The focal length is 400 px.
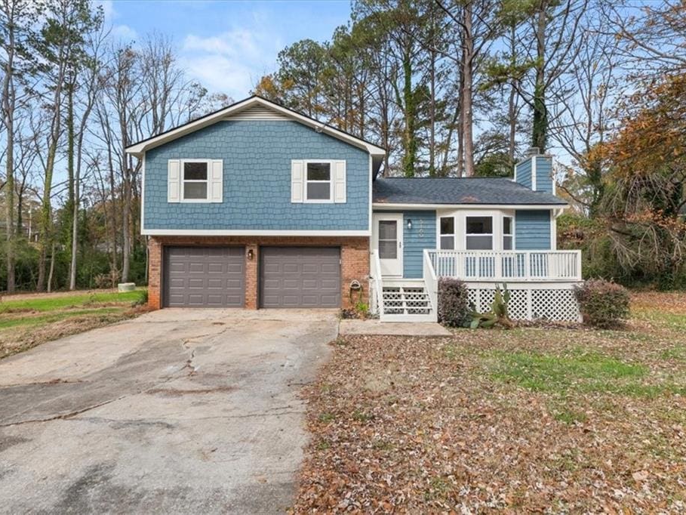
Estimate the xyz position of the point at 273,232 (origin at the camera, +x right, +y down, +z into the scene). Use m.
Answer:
(-2.04, -0.72, 11.71)

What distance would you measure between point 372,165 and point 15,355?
9.73 meters

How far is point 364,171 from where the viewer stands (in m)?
11.9

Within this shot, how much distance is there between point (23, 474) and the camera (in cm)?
310

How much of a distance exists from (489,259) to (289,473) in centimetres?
865

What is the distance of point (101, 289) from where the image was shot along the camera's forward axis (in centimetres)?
2069

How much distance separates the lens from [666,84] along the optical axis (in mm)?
4682

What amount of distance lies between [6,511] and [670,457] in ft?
16.2

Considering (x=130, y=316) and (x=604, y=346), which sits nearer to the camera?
(x=604, y=346)

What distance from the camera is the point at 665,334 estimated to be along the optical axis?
852 cm

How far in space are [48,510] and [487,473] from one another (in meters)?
3.08

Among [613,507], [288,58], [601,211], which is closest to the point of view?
[613,507]

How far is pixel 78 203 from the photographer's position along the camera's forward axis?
22.3m

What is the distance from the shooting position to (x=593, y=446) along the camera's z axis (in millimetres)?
3428

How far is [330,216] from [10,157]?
1941 centimetres

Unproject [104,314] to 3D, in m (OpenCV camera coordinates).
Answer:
(-6.66, 1.59, 11.05)

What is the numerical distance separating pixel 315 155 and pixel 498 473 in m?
10.3

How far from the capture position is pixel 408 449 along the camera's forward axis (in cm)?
340

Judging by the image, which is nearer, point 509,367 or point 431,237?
point 509,367

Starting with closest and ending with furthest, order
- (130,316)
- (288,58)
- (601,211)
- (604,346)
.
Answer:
(604,346)
(130,316)
(601,211)
(288,58)

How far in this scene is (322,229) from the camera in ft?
38.5

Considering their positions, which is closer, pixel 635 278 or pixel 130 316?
pixel 130 316

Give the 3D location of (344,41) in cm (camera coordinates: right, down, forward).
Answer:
(8, -1237, 2298)
